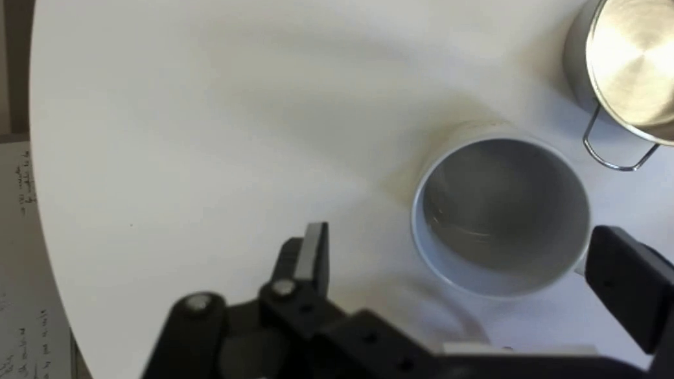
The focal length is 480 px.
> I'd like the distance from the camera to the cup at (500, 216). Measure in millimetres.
311
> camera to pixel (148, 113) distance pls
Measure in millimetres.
365
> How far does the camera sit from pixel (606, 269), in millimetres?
144
